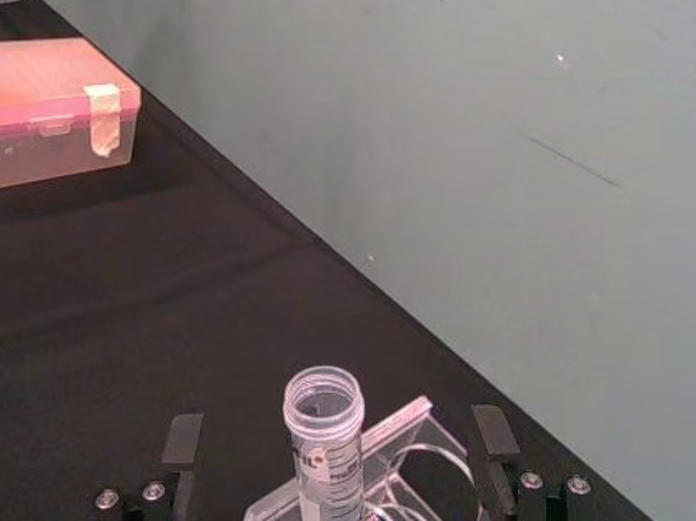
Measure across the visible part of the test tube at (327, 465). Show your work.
Real span: about 1.5 cm
Opposite edges: (296, 466), (361, 465)
Apparent span = sqrt((361 - 296)^2 + (466 - 465)^2) = 65 px
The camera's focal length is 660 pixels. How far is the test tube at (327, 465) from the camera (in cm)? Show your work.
Distance = focal length * real span / apparent span = 660 * 1.5 / 65 = 15.2 cm
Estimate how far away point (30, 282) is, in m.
0.326
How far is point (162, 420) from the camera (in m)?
0.278
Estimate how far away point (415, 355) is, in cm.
34.3
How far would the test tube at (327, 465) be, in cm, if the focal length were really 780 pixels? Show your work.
Distance = focal length * real span / apparent span = 780 * 1.5 / 65 = 18.0 cm
